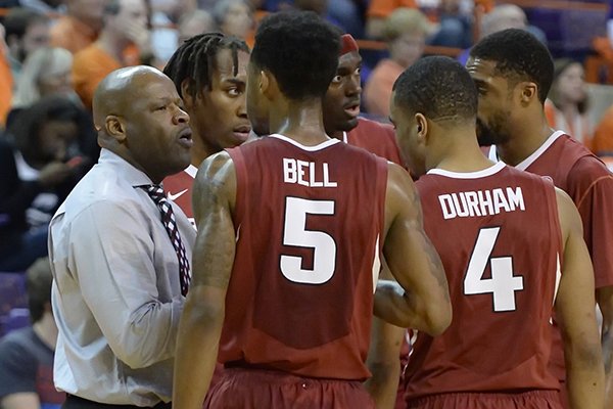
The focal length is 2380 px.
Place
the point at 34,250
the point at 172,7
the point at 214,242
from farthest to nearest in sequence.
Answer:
the point at 172,7 → the point at 34,250 → the point at 214,242

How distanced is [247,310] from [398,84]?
130 centimetres

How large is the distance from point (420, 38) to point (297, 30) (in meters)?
12.2

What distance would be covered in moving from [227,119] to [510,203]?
1.92 metres

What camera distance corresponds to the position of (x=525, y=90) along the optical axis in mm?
8727

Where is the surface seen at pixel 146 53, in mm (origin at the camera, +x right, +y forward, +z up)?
(-1103, 16422, 1039)

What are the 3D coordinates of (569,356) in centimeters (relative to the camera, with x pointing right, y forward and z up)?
(86, 777, -50)

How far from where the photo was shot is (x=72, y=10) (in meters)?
17.5

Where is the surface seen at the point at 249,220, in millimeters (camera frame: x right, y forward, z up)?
(-160, 6734, -45)

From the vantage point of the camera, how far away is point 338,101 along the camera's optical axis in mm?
9289

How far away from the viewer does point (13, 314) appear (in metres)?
13.5

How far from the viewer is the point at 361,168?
690cm

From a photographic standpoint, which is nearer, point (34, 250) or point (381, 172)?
point (381, 172)

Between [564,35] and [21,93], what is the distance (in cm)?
861

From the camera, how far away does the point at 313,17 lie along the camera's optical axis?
6961 millimetres

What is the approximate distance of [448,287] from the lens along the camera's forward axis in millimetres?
7145

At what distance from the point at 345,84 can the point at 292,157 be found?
2.57 m

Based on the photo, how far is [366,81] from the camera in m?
19.3

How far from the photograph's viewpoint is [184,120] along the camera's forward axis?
782 centimetres

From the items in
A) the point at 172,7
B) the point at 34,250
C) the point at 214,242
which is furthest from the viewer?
the point at 172,7

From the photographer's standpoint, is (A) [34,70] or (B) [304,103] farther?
(A) [34,70]

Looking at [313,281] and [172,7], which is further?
[172,7]

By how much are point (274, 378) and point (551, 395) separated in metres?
1.24
